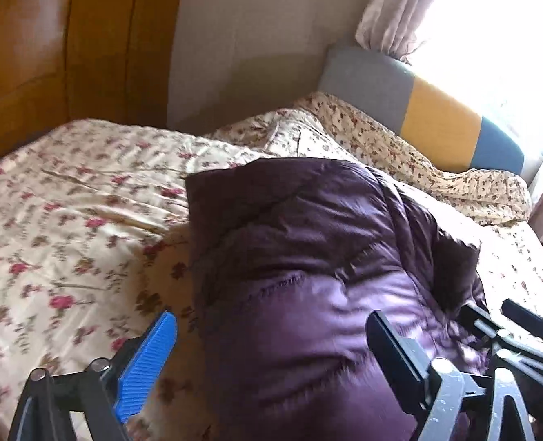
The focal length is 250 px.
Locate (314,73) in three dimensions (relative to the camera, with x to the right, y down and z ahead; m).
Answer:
(0.221, -0.766, 1.129)

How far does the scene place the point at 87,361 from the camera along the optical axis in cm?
13.7

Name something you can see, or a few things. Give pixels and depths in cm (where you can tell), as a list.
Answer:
- curtain (394,14)
- floral quilt (67,226): 24.5 cm

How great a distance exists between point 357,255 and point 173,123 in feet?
5.60

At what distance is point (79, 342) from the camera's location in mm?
148

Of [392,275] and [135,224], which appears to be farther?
[135,224]

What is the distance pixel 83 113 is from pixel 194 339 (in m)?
1.20

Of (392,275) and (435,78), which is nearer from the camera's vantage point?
(392,275)

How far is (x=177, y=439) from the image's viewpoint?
112mm

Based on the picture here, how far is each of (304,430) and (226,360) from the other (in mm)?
59

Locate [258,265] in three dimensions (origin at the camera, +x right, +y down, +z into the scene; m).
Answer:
(-0.008, 0.027, 0.150)

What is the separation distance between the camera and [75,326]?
0.16 metres

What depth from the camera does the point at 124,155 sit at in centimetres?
38.6

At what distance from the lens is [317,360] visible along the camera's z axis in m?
0.10

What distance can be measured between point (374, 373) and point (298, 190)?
12.4 cm

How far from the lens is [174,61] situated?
4.184 feet

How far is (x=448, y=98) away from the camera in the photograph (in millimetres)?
779

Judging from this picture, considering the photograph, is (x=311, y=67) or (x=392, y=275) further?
(x=311, y=67)
